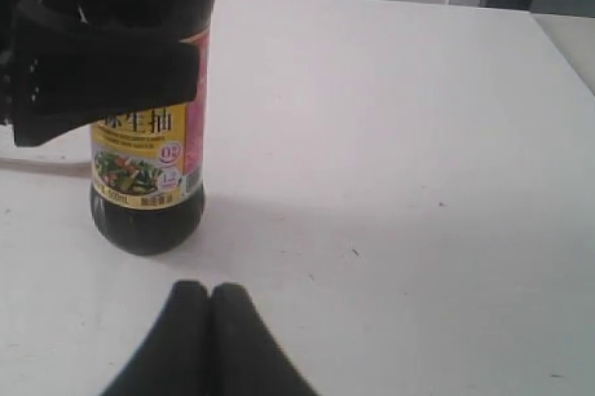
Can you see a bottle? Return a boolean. true
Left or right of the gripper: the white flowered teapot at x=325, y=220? not in frame
